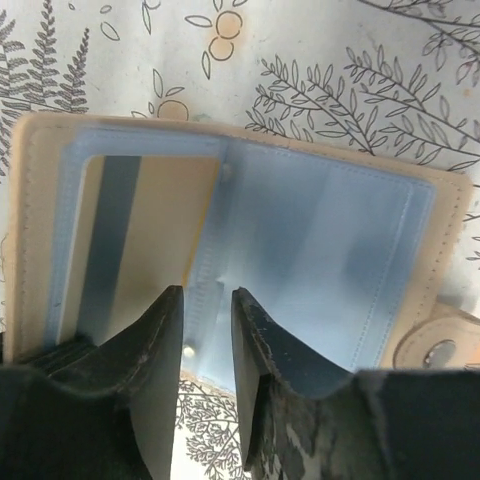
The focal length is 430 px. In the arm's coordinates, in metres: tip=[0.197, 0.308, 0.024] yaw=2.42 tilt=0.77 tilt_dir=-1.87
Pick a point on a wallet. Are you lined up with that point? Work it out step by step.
Wallet: pixel (212, 209)
Spot straight below the gripper: (226, 283)
Error right in the picture ≈ -0.005 m
Error up in the picture ≈ 0.028 m
Picture right, in the arm's axes = (cos(yaw), sin(yaw)) = (cos(2.42), sin(2.42)) = (-0.751, 0.661)
Picture up, in the arm's axes = (-sin(yaw), cos(yaw)) = (-0.661, -0.751)
Move = error right × picture right + error up × picture up = -0.005 × (-0.751, 0.661) + 0.028 × (-0.661, -0.751) = (-0.015, -0.024) m
Target = tip + move = (0.197, 0.308) + (-0.015, -0.024) = (0.182, 0.284) m
Distance to move = √((-0.015)² + (-0.024)²) = 0.028 m
Lined up (within 0.02 m)? 0.028 ≥ 0.02, so no
